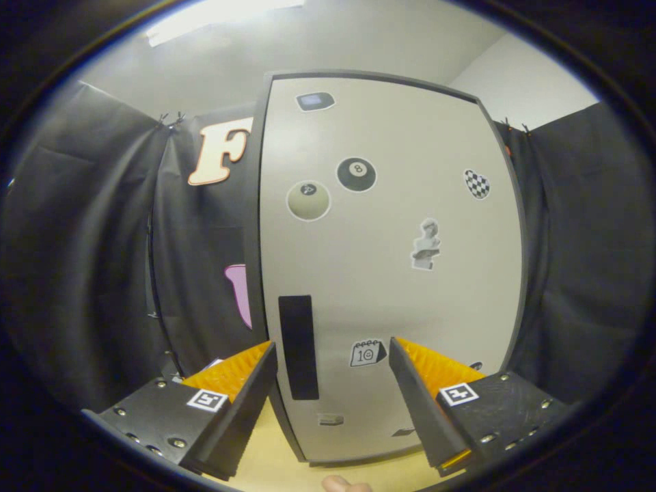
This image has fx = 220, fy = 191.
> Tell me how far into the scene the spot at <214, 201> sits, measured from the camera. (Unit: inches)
Depth: 27.3 inches.
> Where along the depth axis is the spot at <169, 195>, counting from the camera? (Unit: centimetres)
About 68.5 centimetres from the camera.
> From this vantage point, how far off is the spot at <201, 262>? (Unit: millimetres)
I'd say 675 millimetres.
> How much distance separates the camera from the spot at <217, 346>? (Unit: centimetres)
It's roughly 64.1 centimetres from the lens.
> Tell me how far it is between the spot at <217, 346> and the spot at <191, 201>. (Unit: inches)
approx 23.6 inches
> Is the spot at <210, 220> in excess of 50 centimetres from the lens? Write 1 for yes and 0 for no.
1
